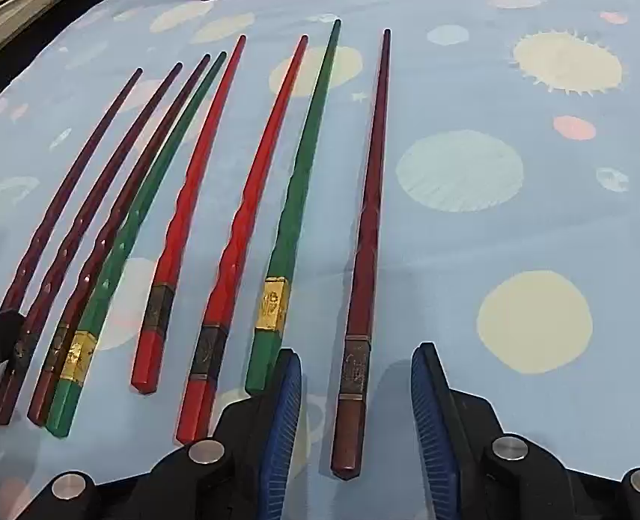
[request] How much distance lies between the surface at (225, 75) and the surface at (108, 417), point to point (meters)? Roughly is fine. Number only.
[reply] 0.20
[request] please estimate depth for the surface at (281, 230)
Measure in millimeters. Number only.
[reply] 169
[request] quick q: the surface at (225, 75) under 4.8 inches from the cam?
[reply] No
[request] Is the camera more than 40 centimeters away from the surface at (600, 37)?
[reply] No
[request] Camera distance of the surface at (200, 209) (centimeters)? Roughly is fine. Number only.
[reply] 19
